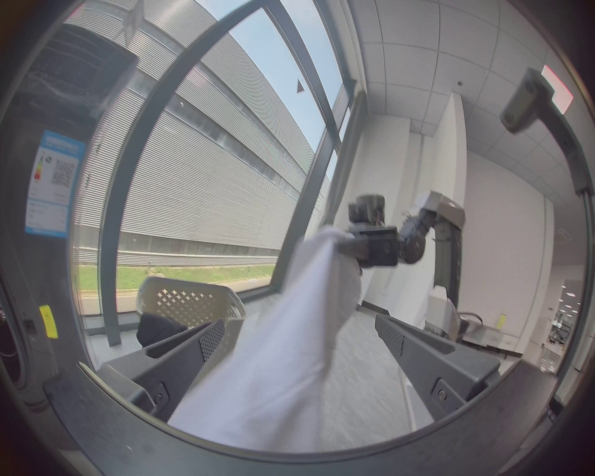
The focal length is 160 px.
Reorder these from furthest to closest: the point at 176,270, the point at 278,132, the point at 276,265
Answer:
1. the point at 276,265
2. the point at 278,132
3. the point at 176,270

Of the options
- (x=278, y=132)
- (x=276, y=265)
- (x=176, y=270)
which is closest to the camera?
(x=176, y=270)

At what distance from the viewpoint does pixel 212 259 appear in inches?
35.76

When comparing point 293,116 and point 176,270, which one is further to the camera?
point 293,116

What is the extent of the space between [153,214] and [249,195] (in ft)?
2.00

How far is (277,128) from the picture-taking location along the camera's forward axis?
104.8 centimetres

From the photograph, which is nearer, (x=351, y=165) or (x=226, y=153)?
(x=226, y=153)

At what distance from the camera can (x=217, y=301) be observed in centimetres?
60.1

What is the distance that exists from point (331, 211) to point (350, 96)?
5.431 ft

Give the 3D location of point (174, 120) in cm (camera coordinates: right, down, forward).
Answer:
(-52.5, -50.6, 47.9)

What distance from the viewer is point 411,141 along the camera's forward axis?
2.04 metres

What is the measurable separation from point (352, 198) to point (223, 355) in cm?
212.3

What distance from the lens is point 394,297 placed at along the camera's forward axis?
196.8 cm

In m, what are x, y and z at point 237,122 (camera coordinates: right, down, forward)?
(-0.340, -0.661, 0.765)

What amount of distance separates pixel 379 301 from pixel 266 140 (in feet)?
7.83

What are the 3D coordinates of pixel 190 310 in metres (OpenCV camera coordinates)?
(-0.456, 0.310, 0.572)

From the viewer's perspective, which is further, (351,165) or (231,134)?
(351,165)

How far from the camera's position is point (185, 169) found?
61.1 centimetres

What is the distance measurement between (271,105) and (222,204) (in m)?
0.77

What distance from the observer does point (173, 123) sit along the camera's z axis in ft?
1.58

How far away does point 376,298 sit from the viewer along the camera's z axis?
211.3cm

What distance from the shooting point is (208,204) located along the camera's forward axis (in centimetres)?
78.8

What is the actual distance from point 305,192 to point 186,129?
1.24m
